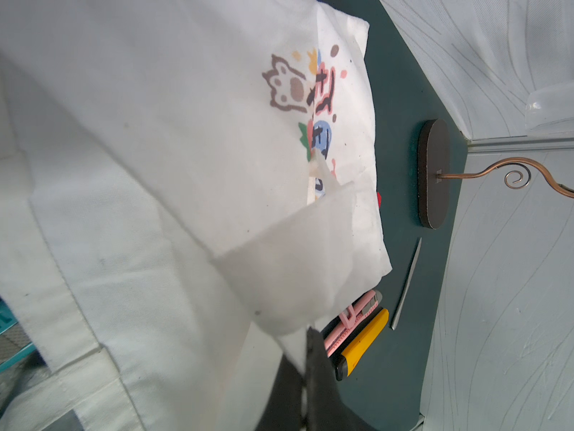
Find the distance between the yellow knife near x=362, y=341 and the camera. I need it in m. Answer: 0.377
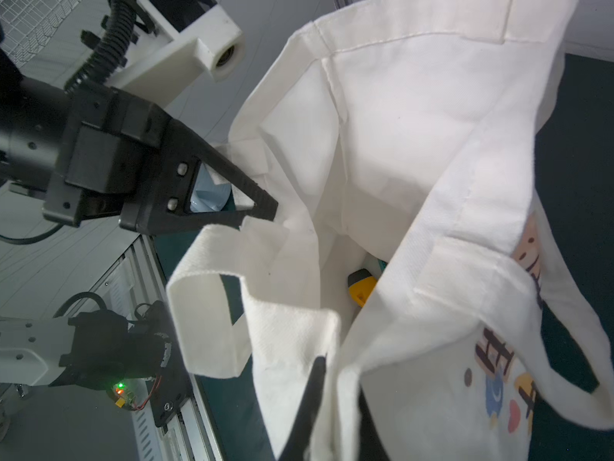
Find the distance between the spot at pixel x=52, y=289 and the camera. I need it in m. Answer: 0.649
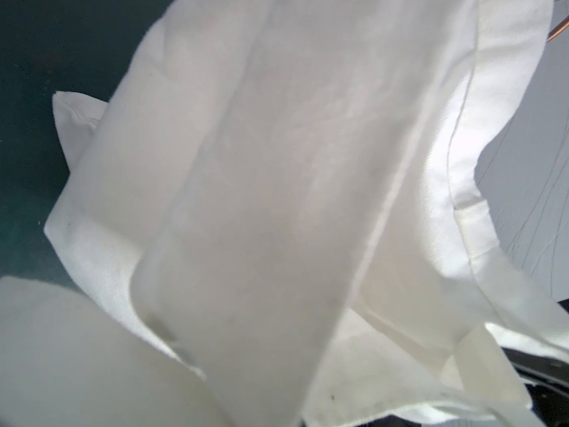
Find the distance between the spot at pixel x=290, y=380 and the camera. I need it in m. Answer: 0.066
